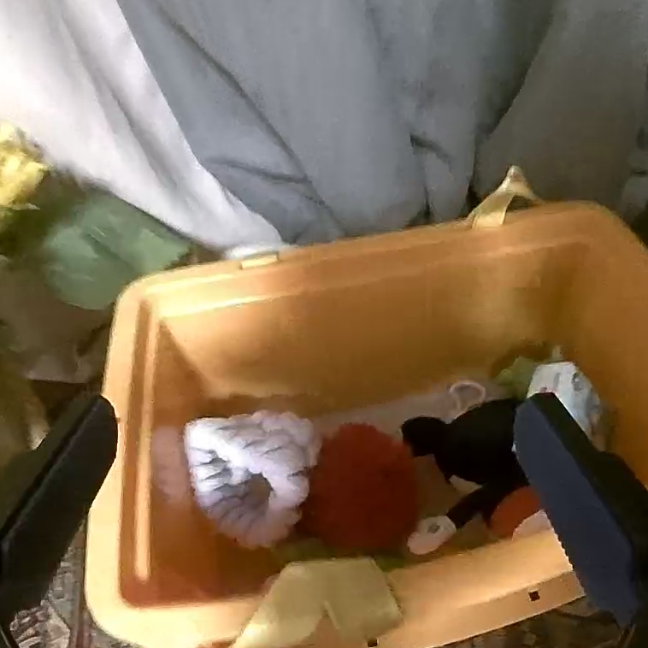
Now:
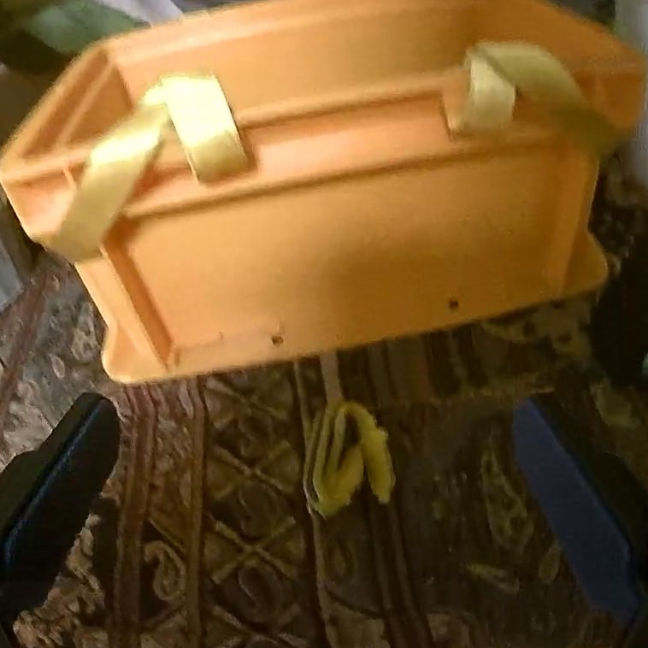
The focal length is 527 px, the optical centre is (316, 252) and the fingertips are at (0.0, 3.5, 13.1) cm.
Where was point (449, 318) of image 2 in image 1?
[530, 610]
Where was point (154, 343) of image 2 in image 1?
[249, 646]
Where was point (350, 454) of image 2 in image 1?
out of view
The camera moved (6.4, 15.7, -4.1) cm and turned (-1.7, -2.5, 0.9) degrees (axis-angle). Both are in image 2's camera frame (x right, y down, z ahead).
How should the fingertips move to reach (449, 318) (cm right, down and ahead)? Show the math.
Match in image 1: (530, 610)
Lens distortion: too large to triangulate
Depth by eye ≈ 26.8 cm
Right of the camera ≈ 7.0 cm
Down from the camera ≈ 3.5 cm
Offset = (right, down, depth) - fingertips = (7.0, 3.5, 26.8) - (0.0, 3.5, 13.1) = (7.0, 0.0, 13.7) cm
Would closing now pinch that exact spot? no
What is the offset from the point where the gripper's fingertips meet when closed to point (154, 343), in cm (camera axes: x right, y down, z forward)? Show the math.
Match in image 1: (249, 646)
Lens distortion: too large to triangulate
Depth by eye ≈ 25.3 cm
Right of the camera ≈ -8.1 cm
Down from the camera ≈ 4.6 cm
Offset = (right, down, depth) - fingertips = (-8.1, 4.6, 25.3) - (0.0, 3.5, 13.1) = (-8.1, 1.1, 12.2) cm
Would closing now pinch that exact spot? no
